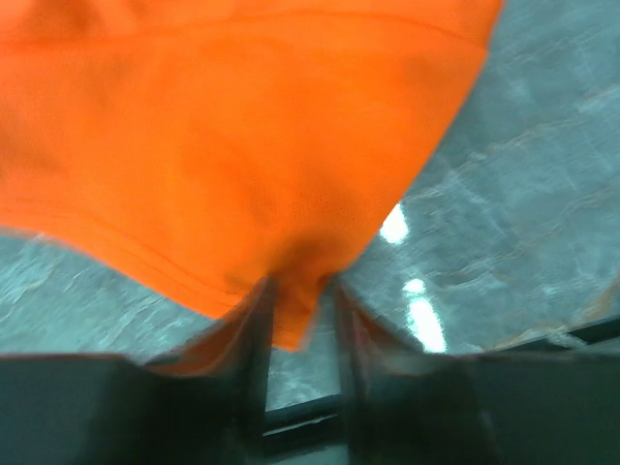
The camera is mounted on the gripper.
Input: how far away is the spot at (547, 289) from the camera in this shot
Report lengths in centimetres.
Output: 15.0 cm, roughly.
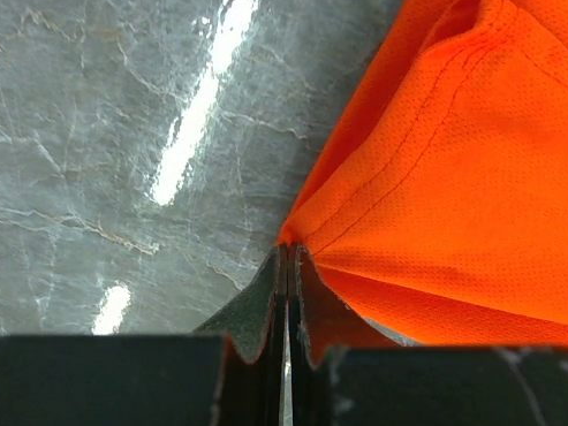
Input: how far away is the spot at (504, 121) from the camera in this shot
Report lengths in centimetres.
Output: 13.2 cm, roughly.
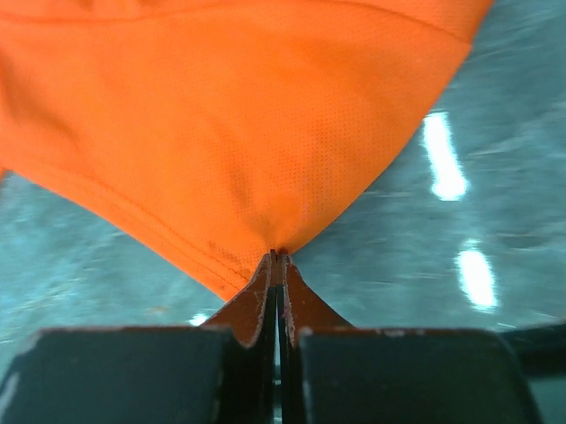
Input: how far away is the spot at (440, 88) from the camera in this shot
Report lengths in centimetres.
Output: 12.4 cm, roughly.
